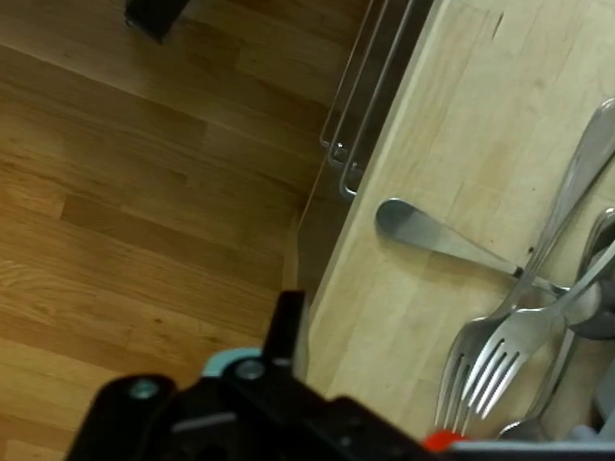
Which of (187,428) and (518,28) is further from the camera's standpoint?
(518,28)

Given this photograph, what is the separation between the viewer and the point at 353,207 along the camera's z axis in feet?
1.041

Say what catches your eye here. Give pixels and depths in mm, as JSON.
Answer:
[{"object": "pale wooden counter", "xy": [519, 76], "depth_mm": 290}]

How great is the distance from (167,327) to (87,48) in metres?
0.574

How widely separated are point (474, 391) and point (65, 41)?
1.077 meters

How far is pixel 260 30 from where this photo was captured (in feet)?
3.733

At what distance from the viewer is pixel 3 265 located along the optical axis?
1251mm

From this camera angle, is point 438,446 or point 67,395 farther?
point 67,395

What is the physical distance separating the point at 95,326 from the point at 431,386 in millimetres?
1091

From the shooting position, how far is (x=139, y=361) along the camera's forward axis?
130.4 centimetres

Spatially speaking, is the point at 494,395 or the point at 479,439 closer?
the point at 494,395

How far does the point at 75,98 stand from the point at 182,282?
41.0 cm

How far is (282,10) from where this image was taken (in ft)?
3.704

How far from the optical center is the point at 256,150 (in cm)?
119.2

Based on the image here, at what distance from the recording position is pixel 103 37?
1140 millimetres

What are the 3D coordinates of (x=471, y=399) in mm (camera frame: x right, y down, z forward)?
(90, 93, 317)

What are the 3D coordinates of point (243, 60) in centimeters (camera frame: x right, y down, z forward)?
(-12.0, -32.3, 115.1)

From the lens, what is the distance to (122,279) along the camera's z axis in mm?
1258
